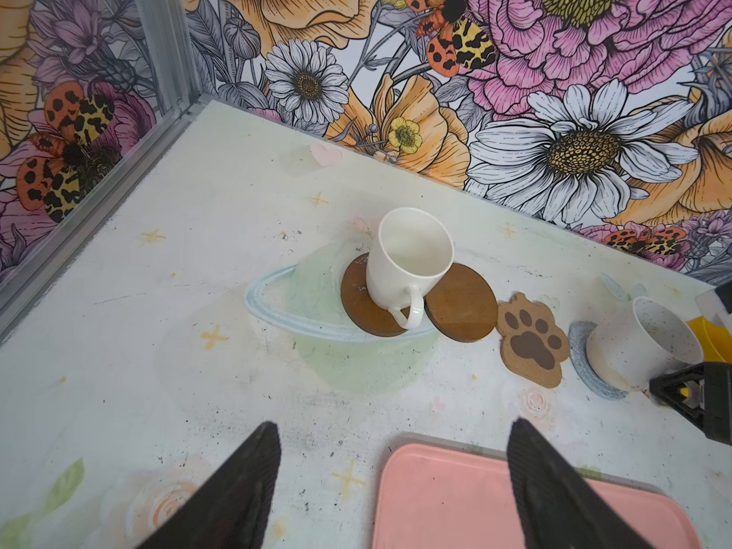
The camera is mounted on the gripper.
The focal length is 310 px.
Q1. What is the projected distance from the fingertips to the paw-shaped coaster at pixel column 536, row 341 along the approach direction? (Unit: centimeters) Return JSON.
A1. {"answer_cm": 27.6}

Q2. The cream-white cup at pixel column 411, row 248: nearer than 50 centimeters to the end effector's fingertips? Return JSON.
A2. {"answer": true}

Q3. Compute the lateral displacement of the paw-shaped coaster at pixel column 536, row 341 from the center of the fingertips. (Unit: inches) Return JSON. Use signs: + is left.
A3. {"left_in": -7.9}

